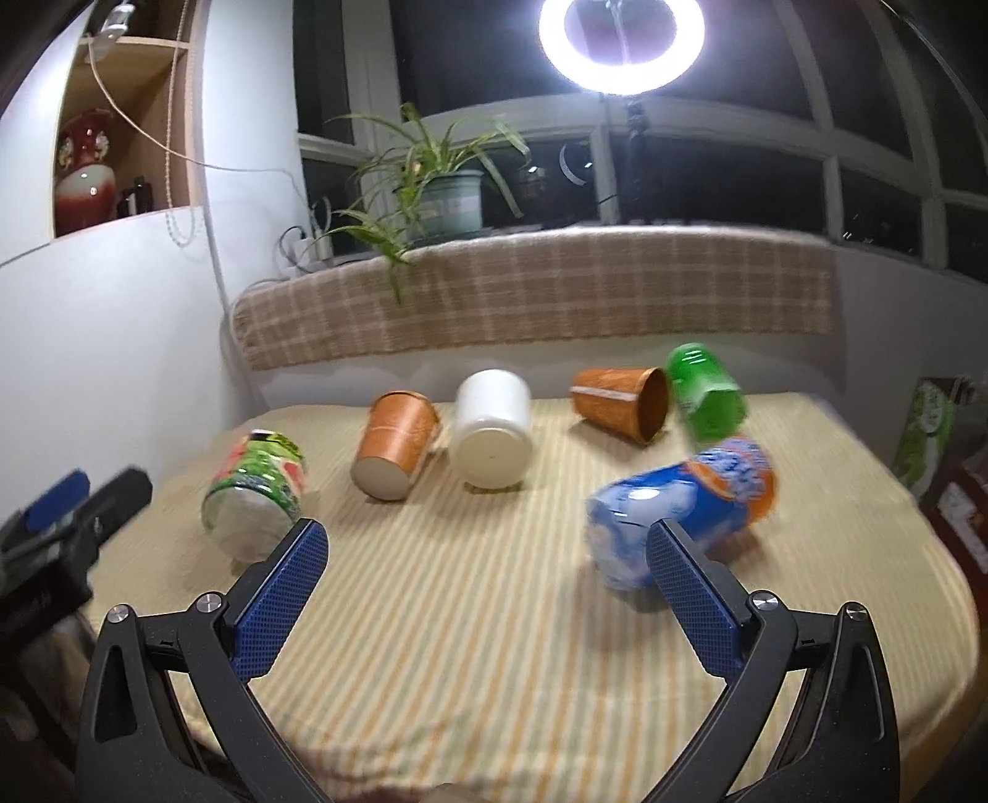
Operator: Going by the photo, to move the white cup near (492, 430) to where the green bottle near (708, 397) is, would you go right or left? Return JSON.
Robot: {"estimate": "right"}
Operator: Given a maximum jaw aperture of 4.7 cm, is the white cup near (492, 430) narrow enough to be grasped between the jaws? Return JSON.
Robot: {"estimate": false}
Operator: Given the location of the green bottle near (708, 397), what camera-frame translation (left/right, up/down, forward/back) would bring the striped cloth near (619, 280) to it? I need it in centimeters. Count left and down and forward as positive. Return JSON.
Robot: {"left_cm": -4.4, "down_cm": 14.1, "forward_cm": -10.9}
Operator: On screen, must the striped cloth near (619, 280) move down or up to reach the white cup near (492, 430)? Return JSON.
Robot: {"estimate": "down"}
